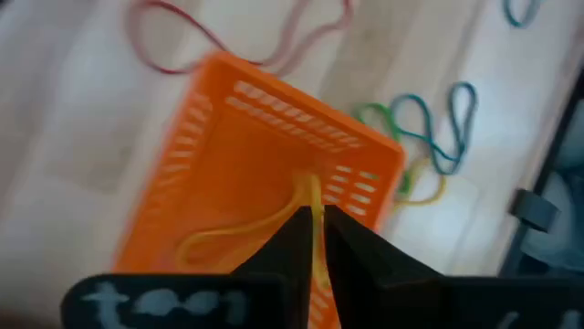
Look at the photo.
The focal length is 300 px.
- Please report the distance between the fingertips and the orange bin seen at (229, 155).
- About 9.1 cm.
